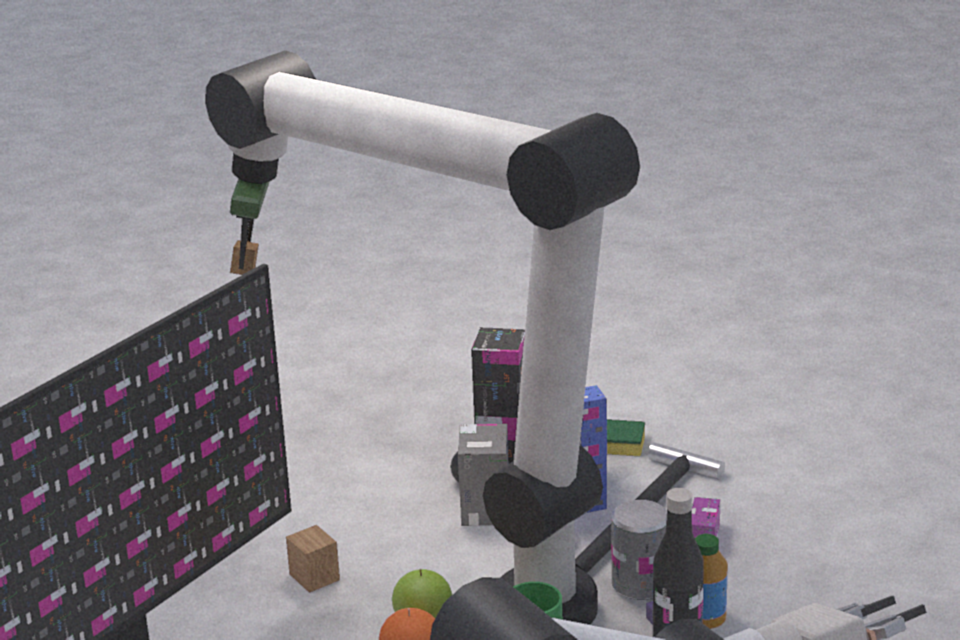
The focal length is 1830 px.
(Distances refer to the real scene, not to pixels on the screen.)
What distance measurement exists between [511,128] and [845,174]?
1.684 metres

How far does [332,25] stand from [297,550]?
95.73 inches

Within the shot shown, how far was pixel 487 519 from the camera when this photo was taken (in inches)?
98.82

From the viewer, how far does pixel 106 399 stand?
1978 mm

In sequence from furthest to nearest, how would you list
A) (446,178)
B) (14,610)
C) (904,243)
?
1. (446,178)
2. (904,243)
3. (14,610)

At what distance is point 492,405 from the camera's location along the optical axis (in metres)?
2.593

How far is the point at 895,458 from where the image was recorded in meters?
2.636

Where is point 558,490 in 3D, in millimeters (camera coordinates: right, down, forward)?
(95, 206, 2202)

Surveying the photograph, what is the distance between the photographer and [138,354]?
6.572 feet

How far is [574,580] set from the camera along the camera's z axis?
2.296m

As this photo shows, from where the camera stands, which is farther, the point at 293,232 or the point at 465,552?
the point at 293,232

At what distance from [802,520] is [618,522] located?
32.5cm

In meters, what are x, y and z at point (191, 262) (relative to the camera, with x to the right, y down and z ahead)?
(-0.526, -0.105, 3.327)

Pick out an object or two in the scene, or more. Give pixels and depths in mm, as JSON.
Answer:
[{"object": "bottle", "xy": [677, 566], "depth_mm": 2154}]

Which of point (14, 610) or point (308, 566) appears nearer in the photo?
point (14, 610)

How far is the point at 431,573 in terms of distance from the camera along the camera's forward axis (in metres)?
2.296

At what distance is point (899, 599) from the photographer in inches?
91.71

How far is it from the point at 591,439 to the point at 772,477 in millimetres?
297
